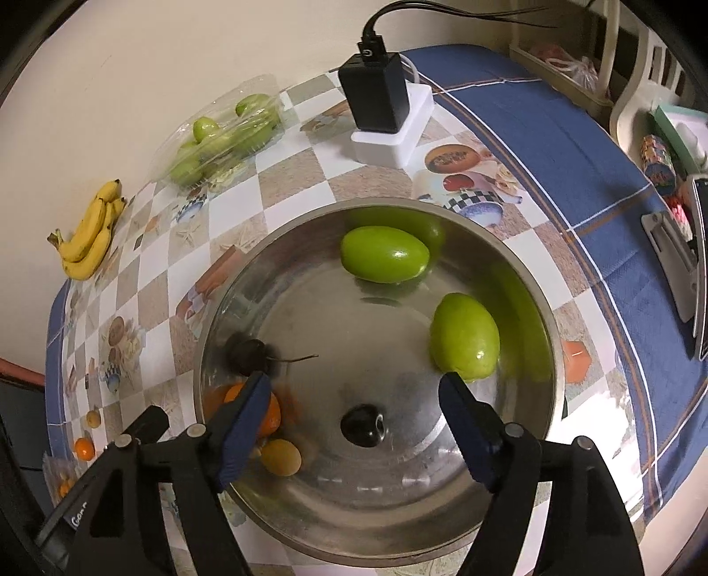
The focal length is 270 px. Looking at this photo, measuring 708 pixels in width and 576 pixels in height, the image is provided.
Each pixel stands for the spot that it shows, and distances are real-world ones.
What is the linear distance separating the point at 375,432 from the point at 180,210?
33.8 centimetres

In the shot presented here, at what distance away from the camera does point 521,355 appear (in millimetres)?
140

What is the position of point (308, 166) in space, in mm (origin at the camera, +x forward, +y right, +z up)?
(244, -44, 138)

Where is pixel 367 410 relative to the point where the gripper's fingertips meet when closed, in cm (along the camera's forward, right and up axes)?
(2.0, 0.7, -2.4)

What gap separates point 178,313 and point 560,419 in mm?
318

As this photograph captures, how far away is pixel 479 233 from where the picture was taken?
14.8cm

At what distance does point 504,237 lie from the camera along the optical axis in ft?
0.573

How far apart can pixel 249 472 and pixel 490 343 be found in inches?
6.88

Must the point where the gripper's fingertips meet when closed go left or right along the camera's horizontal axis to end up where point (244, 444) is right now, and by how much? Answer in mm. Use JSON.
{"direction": "left", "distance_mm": 38}

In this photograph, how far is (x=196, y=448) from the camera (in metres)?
0.063

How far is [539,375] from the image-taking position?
4.90 inches

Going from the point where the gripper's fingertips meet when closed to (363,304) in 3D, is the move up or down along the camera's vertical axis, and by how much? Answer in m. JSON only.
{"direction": "up", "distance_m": 0.037}

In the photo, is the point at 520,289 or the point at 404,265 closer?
the point at 520,289

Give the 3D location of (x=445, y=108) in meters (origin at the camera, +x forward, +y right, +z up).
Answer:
(0.230, 0.103, 0.218)

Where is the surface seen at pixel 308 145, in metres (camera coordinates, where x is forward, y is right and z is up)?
(0.256, -0.048, 0.173)

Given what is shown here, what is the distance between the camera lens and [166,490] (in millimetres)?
179

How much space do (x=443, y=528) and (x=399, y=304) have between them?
148mm

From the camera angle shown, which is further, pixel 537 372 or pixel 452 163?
pixel 452 163

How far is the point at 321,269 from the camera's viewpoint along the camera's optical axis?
20.1cm

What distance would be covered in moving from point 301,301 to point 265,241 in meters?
0.052

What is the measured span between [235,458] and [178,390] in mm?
190

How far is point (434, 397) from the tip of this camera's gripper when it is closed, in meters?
0.061

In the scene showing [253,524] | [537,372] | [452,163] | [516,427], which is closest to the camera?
[516,427]

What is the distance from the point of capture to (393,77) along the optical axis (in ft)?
0.484

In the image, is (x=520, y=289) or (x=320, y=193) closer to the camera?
(x=520, y=289)

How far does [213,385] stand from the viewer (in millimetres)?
171

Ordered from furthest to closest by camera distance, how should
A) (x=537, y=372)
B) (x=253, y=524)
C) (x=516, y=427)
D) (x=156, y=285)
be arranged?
(x=156, y=285) > (x=253, y=524) > (x=537, y=372) > (x=516, y=427)
